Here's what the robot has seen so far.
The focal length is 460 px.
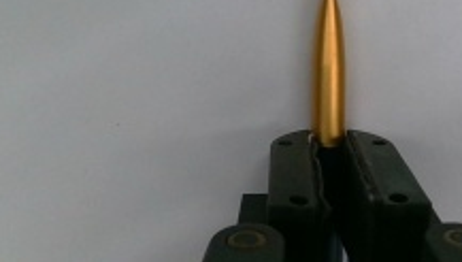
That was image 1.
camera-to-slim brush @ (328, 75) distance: 0.096 m
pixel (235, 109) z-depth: 0.101 m
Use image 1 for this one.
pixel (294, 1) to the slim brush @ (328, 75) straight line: 0.017 m
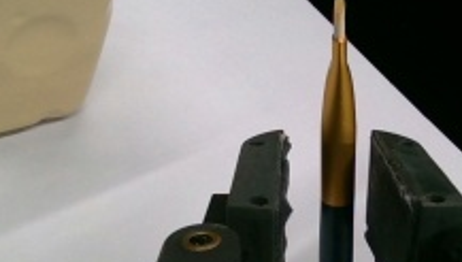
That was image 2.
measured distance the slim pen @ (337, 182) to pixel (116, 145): 0.196 m
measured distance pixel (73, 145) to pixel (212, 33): 0.177 m
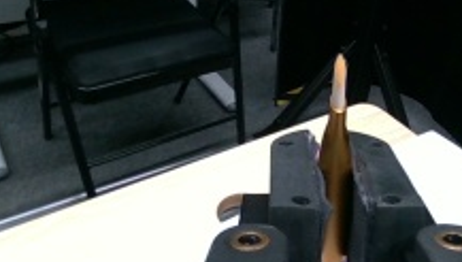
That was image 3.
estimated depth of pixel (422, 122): 1.483 m
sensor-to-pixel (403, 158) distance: 0.463 m
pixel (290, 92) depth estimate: 1.542 m
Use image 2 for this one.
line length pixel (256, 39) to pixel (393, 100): 0.150 m
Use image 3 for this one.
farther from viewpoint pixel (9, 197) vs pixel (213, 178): pixel (9, 197)
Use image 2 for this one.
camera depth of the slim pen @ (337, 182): 0.099 m
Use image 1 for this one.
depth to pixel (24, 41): 0.101 m
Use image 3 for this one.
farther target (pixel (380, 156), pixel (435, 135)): pixel (435, 135)
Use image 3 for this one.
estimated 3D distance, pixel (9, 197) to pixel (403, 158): 1.106 m
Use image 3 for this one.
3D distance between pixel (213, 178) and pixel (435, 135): 0.252 m
